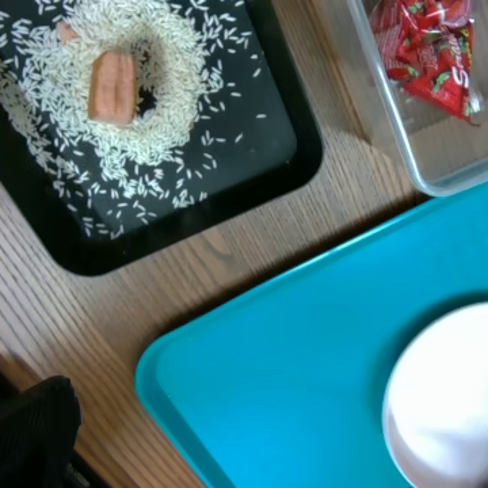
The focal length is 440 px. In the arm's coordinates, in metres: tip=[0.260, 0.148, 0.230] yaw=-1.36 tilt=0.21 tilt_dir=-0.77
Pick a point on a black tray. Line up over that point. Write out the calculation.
Black tray: pixel (251, 180)
Where the gripper would land: (230, 183)
Offset right in the image ≈ 0.015 m
Offset up in the image ≈ 0.002 m
Image right, in the arm's axes = (cos(yaw), sin(yaw)) = (cos(-1.36), sin(-1.36)) = (0.209, -0.978)
Image up, in the arm's axes = (-sin(yaw), cos(yaw)) = (0.978, 0.209)
Move = offset right × image right + offset up × image up = 0.015 × (0.209, -0.978) + 0.002 × (0.978, 0.209) = (0.005, -0.014) m
Goal = tip + move = (0.260, 0.148) + (0.005, -0.014) = (0.265, 0.134) m
Distance to move = √(0.005² + (-0.014)²) = 0.015 m
Already lined up (within 0.02 m)? 0.015 < 0.02, so yes
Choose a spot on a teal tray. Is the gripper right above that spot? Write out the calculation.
Teal tray: pixel (260, 381)
Where the gripper would land: (230, 183)
Offset right in the image ≈ 0.020 m
Offset up in the image ≈ -0.173 m
Image right, in the arm's axes = (cos(yaw), sin(yaw)) = (cos(-1.36), sin(-1.36)) = (0.209, -0.978)
Image up, in the arm's axes = (-sin(yaw), cos(yaw)) = (0.978, 0.209)
Move = offset right × image right + offset up × image up = 0.020 × (0.209, -0.978) + (-0.173) × (0.978, 0.209) = (-0.165, -0.056) m
Goal = tip + move = (0.260, 0.148) + (-0.165, -0.056) = (0.095, 0.092) m
Distance to move = √((-0.165)² + (-0.056)²) = 0.174 m
Lined up (within 0.02 m)? 0.174 ≥ 0.02, so no
